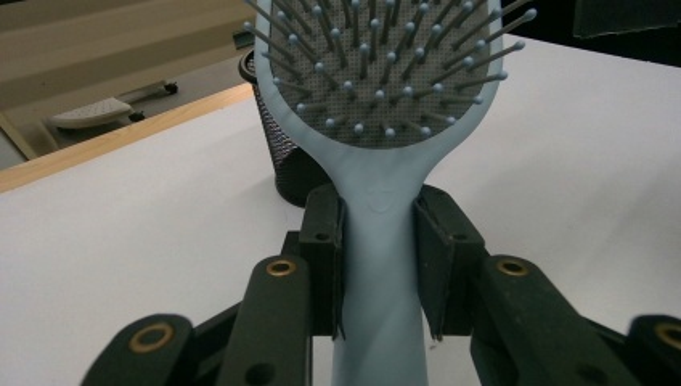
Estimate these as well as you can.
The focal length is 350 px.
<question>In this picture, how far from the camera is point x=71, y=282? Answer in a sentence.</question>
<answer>From the viewpoint of this photo, point x=71, y=282 is 224 millimeters away.</answer>
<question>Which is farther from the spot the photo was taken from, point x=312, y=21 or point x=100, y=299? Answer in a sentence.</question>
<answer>Depth comparison of point x=312, y=21 and point x=100, y=299: the farther is point x=100, y=299.</answer>
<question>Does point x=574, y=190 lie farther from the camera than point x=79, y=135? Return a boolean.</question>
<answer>false</answer>
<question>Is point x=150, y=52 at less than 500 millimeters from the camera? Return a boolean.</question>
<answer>false</answer>
